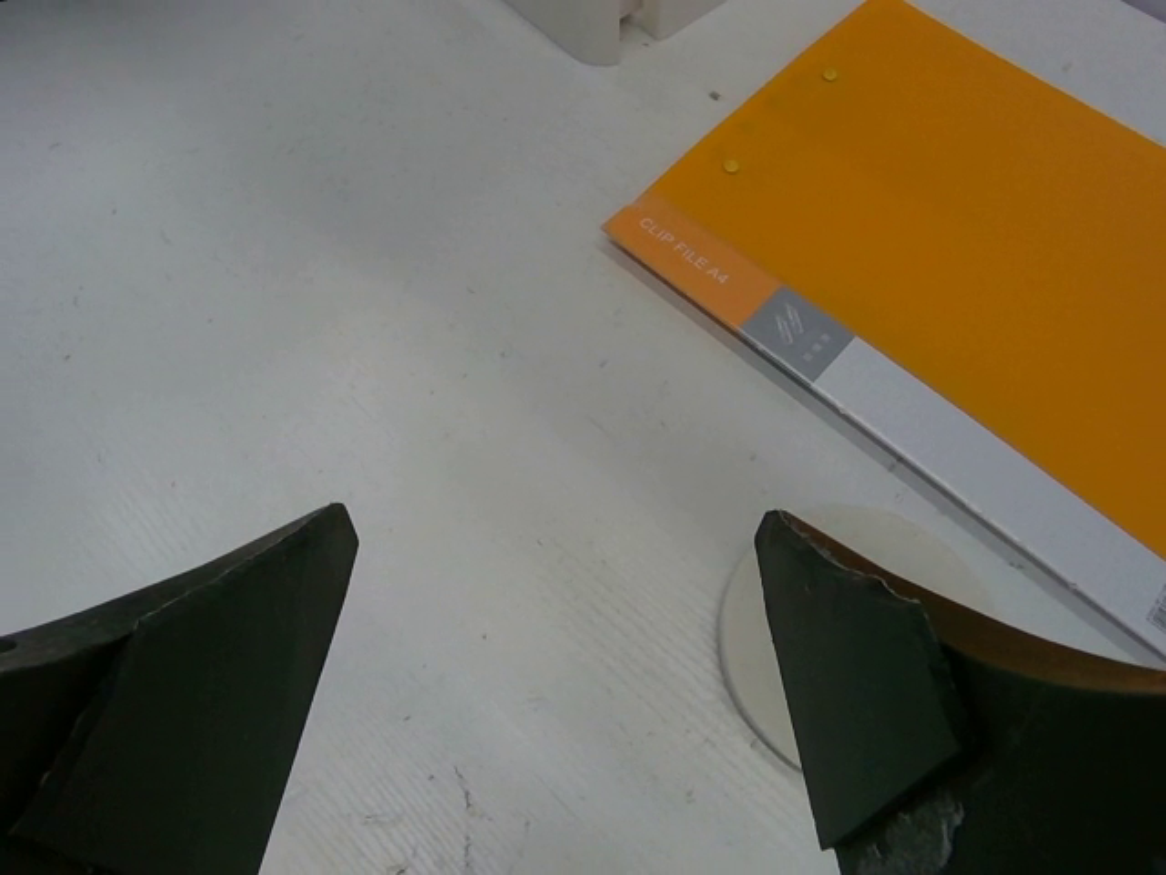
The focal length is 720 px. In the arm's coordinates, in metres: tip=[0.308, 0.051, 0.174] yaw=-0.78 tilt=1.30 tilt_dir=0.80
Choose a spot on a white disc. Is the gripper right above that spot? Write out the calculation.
White disc: pixel (893, 542)
Spot straight below the gripper: (570, 642)
Offset right in the image ≈ 0.137 m
Offset up in the image ≈ 0.042 m
Image right, in the arm's axes = (cos(yaw), sin(yaw)) = (cos(-0.78), sin(-0.78)) = (0.711, -0.703)
Image up, in the arm's axes = (-sin(yaw), cos(yaw)) = (0.703, 0.711)
Move = offset right × image right + offset up × image up = 0.137 × (0.711, -0.703) + 0.042 × (0.703, 0.711) = (0.127, -0.066) m
Goal = tip + move = (0.308, 0.051) + (0.127, -0.066) = (0.435, -0.015) m
Length of the move = √(0.127² + (-0.066)²) = 0.143 m
Lined up (within 0.02 m)? 0.143 ≥ 0.02, so no
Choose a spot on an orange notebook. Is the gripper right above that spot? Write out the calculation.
Orange notebook: pixel (908, 205)
Spot straight below the gripper: (570, 642)
Offset right in the image ≈ 0.166 m
Offset up in the image ≈ 0.212 m
Image right, in the arm's axes = (cos(yaw), sin(yaw)) = (cos(-0.78), sin(-0.78)) = (0.711, -0.703)
Image up, in the arm's axes = (-sin(yaw), cos(yaw)) = (0.703, 0.711)
Move = offset right × image right + offset up × image up = 0.166 × (0.711, -0.703) + 0.212 × (0.703, 0.711) = (0.267, 0.034) m
Goal = tip + move = (0.308, 0.051) + (0.267, 0.034) = (0.575, 0.085) m
Length of the move = √(0.267² + 0.034²) = 0.269 m
Lined up (within 0.02 m)? 0.269 ≥ 0.02, so no
